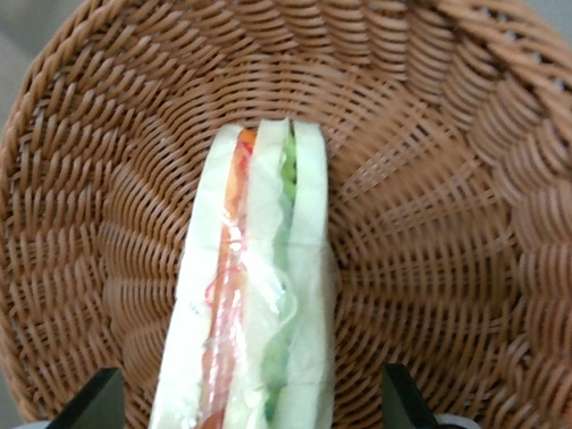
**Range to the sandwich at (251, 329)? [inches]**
5.3

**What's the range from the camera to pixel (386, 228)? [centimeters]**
19.9

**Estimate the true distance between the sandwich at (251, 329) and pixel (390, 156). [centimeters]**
10.2

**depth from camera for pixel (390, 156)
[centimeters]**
19.4

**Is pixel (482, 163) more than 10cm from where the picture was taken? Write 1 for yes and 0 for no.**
1

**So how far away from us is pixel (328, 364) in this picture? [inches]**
5.6

